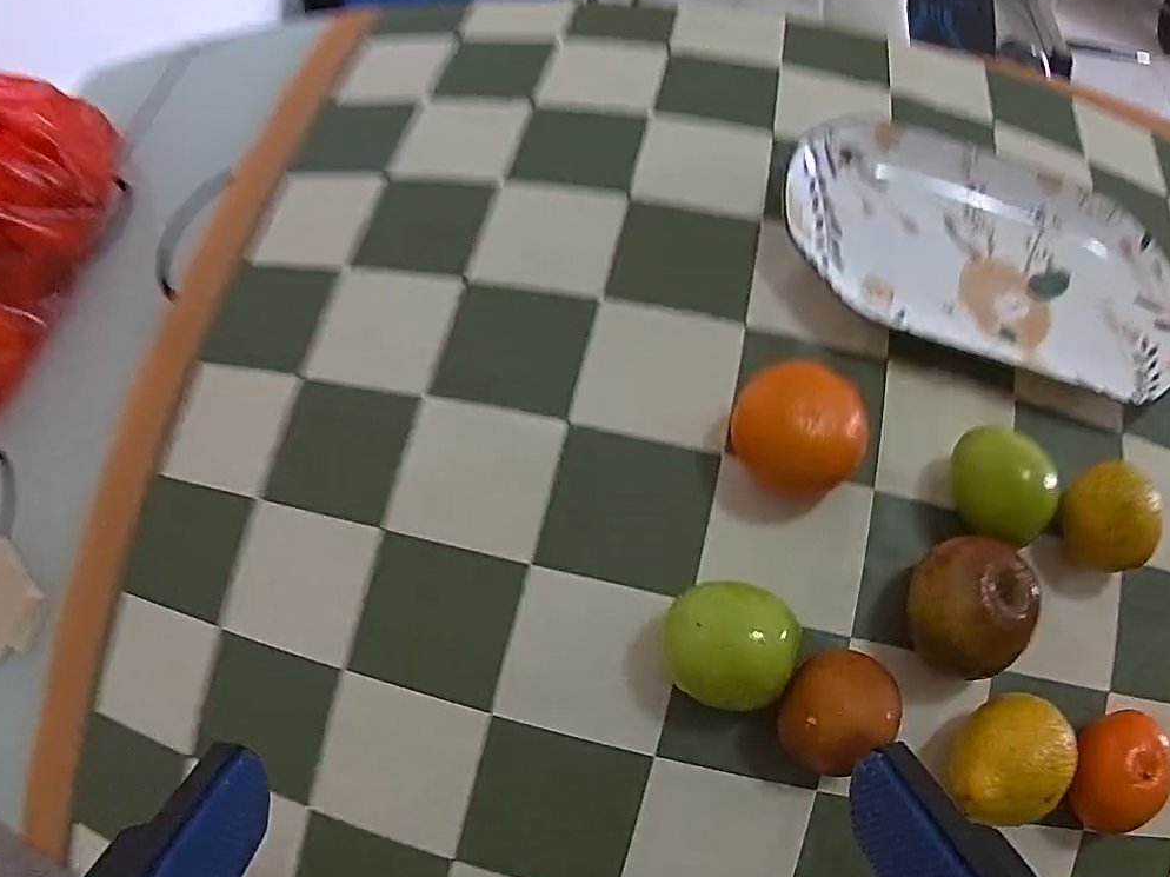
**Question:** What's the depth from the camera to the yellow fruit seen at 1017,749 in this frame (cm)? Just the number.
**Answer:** 26.2

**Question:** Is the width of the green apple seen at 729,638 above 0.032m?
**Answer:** yes

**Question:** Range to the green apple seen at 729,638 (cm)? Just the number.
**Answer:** 29.7

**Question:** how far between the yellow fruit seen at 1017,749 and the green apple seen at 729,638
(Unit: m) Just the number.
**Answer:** 0.145

